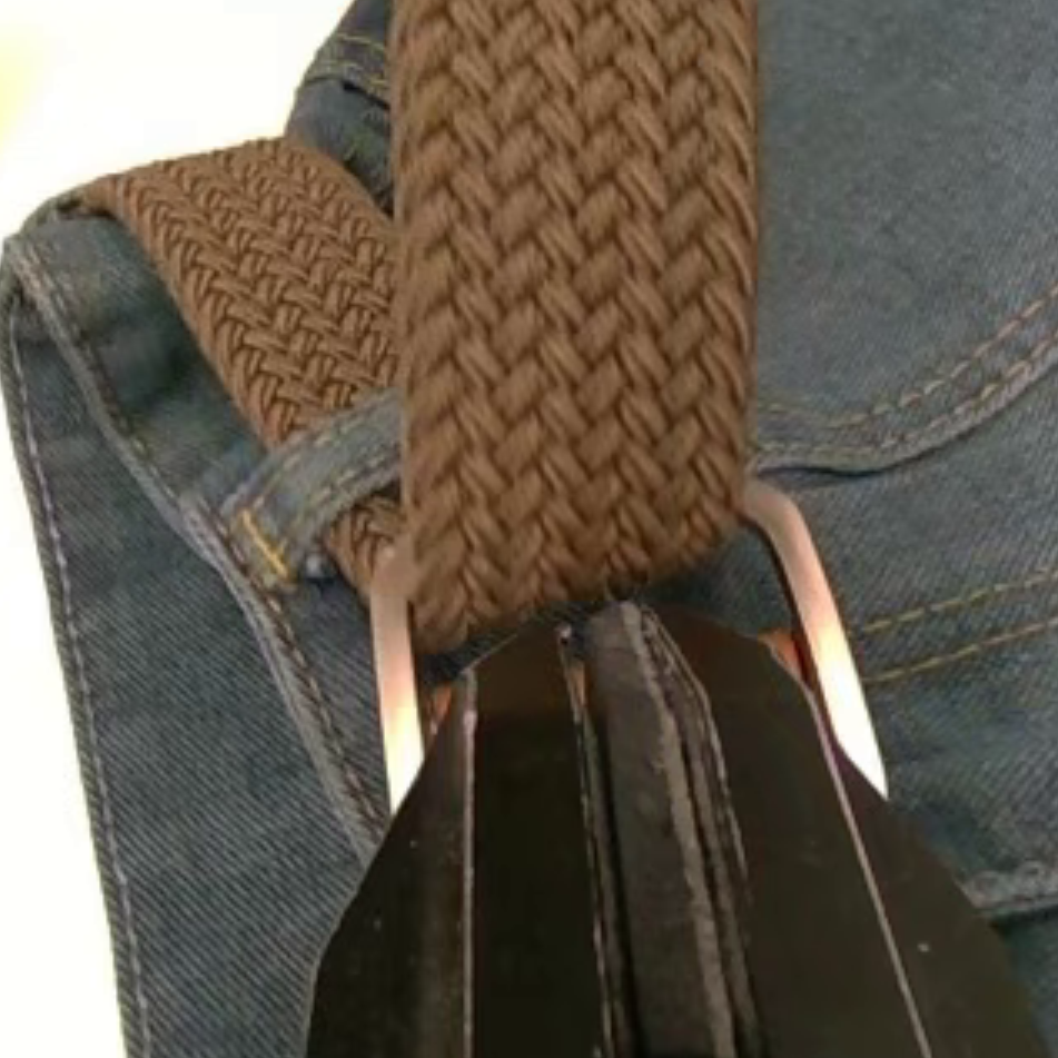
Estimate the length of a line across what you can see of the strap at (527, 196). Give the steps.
True span ≈ 2.3 cm
Edge pixels: (398, 196), (752, 196)
Span in pixels = 752 − 398 = 354 px
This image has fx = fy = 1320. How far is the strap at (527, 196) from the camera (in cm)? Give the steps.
Depth = focal length × true span ÷ span in pixels = 1320 × 2.3 ÷ 354 = 8.6 cm
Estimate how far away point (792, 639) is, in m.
0.096
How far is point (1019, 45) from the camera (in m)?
0.204
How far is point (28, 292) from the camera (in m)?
0.170
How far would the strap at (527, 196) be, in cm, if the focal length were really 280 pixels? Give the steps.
Depth = focal length × true span ÷ span in pixels = 280 × 2.3 ÷ 354 = 1.8 cm
